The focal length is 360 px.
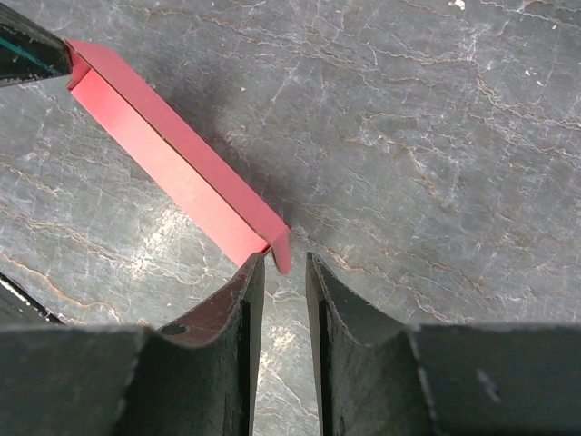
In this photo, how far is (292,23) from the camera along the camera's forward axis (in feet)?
0.794

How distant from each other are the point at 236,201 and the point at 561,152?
0.725 feet

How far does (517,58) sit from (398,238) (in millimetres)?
143

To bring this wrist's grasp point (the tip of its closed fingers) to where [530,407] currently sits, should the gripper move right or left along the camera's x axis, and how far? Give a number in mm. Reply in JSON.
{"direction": "right", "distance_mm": 23}

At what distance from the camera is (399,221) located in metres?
0.244

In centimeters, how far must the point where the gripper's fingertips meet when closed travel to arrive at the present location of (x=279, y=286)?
10.7

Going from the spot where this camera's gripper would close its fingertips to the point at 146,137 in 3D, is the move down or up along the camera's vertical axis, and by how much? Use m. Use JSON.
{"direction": "up", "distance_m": 0.055}

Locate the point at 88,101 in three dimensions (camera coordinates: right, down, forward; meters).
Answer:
(-0.094, -0.055, 0.165)

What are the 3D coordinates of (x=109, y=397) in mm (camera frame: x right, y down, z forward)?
(-16, 16, 31)

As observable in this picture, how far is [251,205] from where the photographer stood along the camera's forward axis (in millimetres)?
172

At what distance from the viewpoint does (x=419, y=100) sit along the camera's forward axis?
239 millimetres

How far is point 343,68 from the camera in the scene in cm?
24.1

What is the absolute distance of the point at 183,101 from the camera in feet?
0.818

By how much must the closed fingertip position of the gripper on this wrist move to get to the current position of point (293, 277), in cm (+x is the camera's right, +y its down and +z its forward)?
(0.6, 2.3, 10.1)

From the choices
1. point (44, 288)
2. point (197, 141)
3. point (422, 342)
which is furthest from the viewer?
point (44, 288)

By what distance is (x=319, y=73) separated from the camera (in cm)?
24.3

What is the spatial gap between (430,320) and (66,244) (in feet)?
0.881

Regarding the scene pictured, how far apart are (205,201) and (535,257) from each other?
222 millimetres

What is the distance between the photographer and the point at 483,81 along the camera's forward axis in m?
0.236

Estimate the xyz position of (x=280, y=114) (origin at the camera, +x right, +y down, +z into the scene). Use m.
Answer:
(-0.006, -0.072, 0.246)

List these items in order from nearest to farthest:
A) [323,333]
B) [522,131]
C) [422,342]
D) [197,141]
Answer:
1. [422,342]
2. [323,333]
3. [197,141]
4. [522,131]

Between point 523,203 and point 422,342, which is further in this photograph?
point 523,203

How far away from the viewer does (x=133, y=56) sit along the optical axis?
25.0 centimetres

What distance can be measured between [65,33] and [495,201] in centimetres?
32.5

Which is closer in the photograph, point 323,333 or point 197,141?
point 323,333

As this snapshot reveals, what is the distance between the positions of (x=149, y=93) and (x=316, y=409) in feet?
0.760

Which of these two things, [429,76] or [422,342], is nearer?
[422,342]
